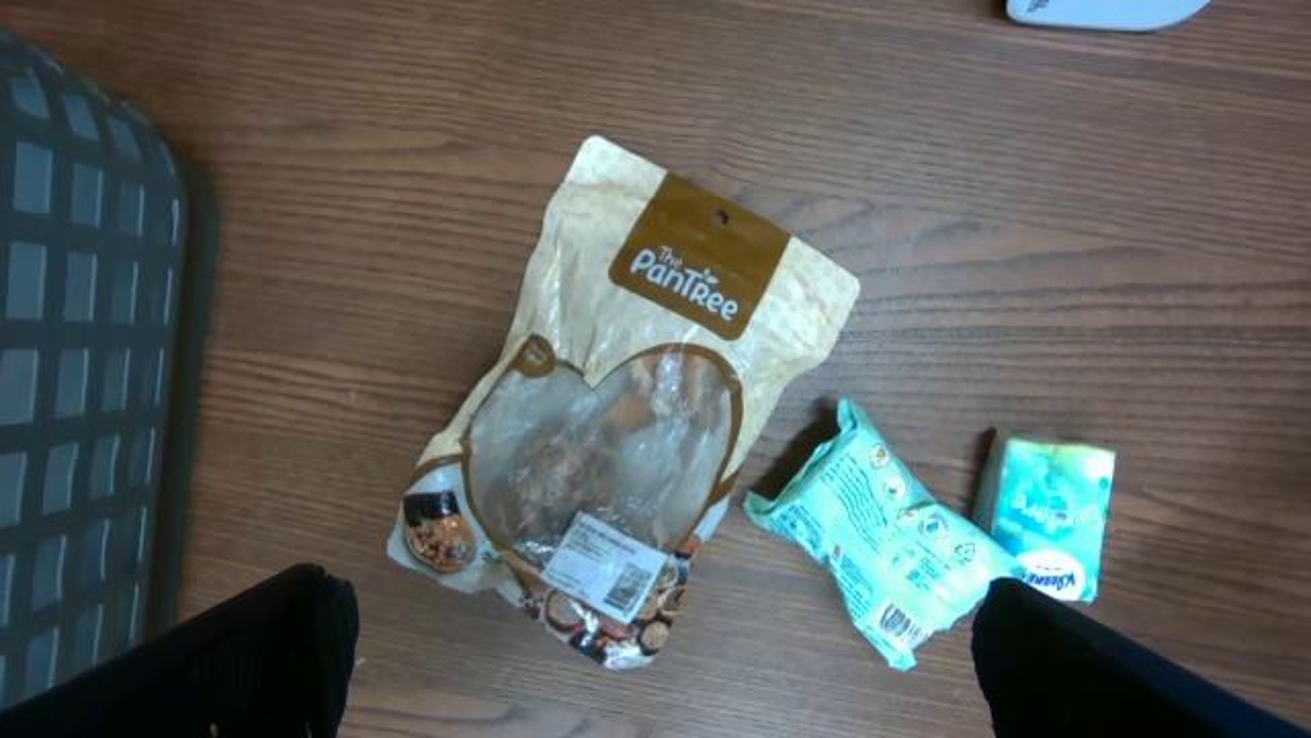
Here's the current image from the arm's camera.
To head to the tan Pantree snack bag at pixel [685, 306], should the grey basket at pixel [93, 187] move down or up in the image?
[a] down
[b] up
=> [a] down
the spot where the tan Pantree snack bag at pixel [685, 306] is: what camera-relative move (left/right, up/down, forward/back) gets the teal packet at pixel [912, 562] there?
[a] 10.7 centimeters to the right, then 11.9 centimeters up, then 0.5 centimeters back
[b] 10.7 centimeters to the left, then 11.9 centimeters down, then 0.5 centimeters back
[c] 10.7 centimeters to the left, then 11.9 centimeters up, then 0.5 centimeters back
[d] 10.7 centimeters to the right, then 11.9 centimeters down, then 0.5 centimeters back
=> [c] 10.7 centimeters to the left, then 11.9 centimeters up, then 0.5 centimeters back
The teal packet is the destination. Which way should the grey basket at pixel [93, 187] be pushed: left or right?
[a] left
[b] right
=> [b] right
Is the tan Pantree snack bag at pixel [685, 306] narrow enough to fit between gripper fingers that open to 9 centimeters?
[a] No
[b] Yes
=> [a] No
